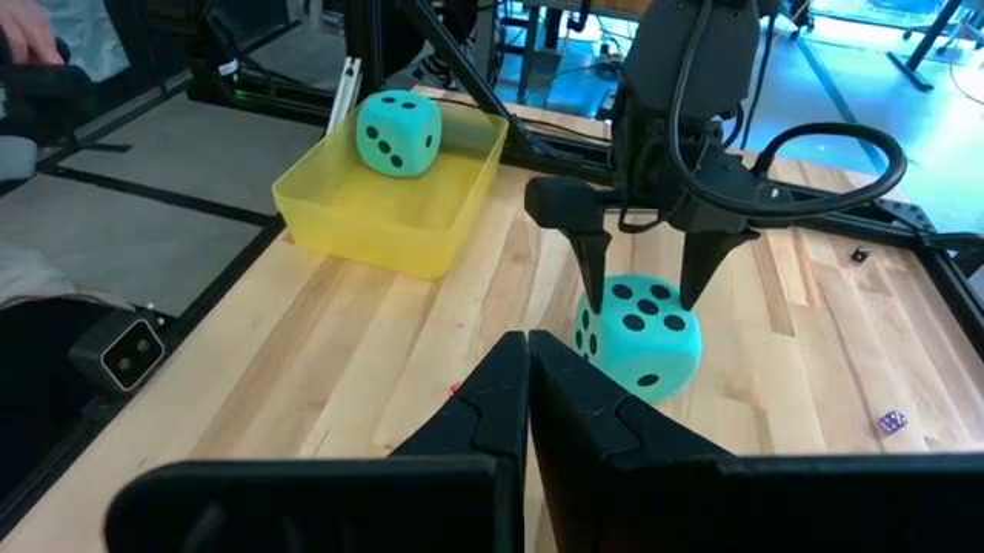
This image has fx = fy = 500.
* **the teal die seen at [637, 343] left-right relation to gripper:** Right.
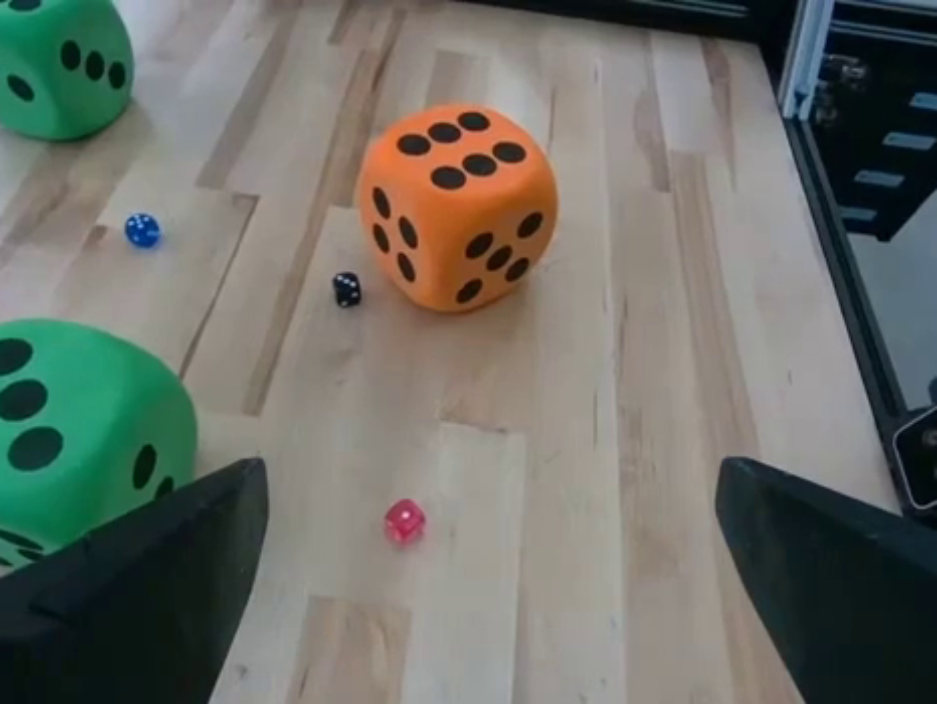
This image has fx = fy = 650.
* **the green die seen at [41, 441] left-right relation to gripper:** Left.
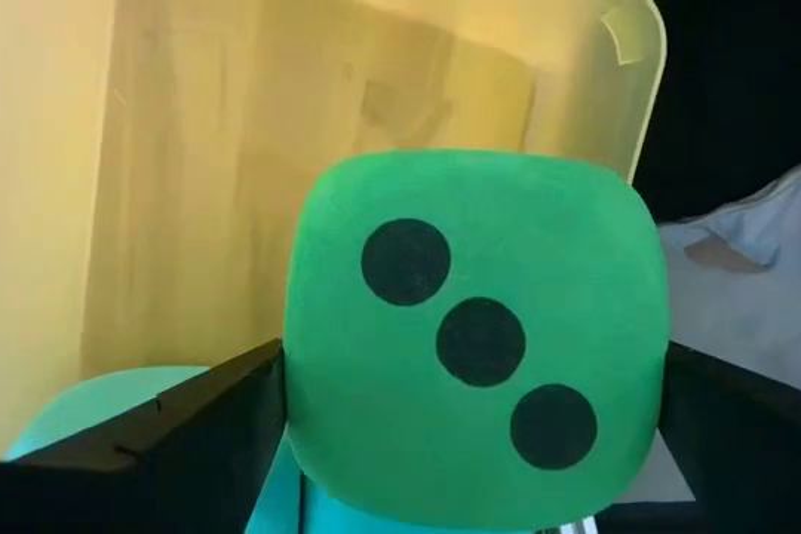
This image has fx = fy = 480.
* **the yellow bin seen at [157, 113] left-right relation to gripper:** Left.
